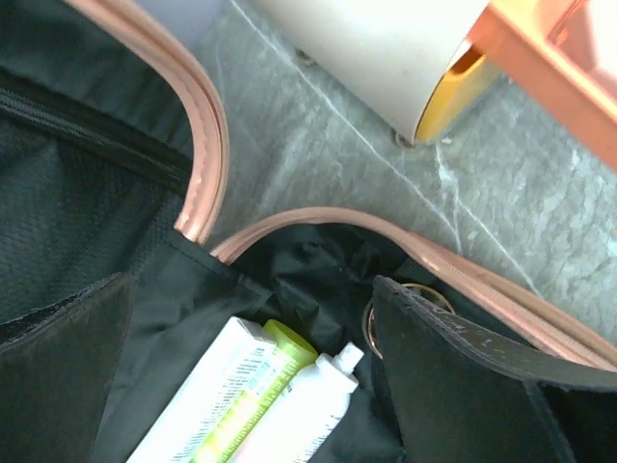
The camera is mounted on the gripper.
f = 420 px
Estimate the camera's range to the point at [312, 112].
approx. 38.8 cm
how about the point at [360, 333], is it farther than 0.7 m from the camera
no
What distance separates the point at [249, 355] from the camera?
approx. 29.2 cm
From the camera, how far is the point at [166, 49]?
approx. 17.2 cm
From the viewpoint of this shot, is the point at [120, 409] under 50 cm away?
yes
